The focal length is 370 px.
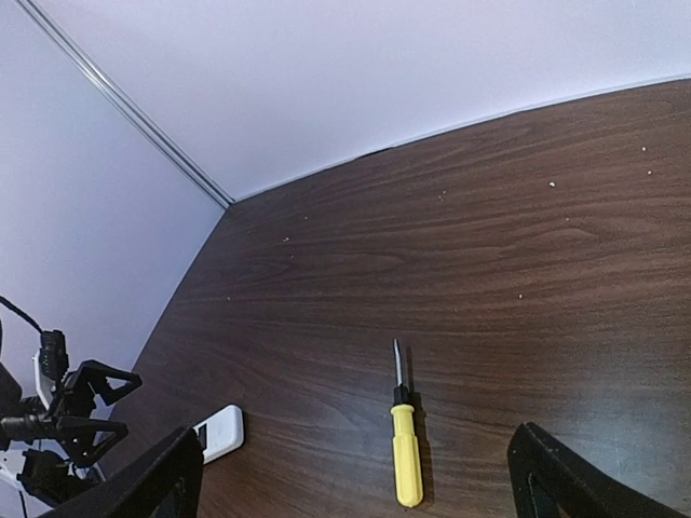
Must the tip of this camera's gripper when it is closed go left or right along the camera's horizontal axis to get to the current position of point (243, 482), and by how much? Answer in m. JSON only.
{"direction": "left", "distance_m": 0.116}

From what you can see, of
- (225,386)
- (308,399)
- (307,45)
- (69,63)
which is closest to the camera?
(308,399)

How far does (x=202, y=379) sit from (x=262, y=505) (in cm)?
24.6

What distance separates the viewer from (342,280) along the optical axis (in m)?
0.45

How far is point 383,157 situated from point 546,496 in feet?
1.85

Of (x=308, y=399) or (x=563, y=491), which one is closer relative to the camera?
(x=563, y=491)

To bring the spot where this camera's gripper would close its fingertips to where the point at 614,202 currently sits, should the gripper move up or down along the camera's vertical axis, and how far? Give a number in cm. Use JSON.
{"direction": "up", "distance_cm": 10.6}

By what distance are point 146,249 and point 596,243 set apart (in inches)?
34.64

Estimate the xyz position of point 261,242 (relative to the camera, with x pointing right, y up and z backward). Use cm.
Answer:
(-16.2, 2.7, -65.6)

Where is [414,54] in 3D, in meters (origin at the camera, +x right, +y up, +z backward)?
(0.092, 0.296, -0.475)

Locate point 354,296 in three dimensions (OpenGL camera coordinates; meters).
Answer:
(0.004, -0.045, -0.416)

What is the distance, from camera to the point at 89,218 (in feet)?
2.25

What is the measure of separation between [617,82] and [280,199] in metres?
0.63

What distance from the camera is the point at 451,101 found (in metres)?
0.52

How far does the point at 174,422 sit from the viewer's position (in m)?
0.47

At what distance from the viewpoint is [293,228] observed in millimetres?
615

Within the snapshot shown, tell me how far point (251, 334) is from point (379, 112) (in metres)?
0.41

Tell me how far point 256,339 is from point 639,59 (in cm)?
64.5

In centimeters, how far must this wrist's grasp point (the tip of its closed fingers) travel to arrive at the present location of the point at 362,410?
23.6

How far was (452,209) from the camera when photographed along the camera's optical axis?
41.0 cm

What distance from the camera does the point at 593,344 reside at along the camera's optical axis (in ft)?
0.74

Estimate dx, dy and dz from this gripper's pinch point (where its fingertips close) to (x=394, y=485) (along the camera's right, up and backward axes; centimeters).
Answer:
(3.3, -12.4, -15.5)

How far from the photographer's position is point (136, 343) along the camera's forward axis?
73.8 cm

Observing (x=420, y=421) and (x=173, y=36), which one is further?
(x=173, y=36)

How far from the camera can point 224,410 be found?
39.2 cm

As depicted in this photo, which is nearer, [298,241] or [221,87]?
[298,241]

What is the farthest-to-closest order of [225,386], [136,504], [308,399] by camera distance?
[225,386] > [308,399] > [136,504]
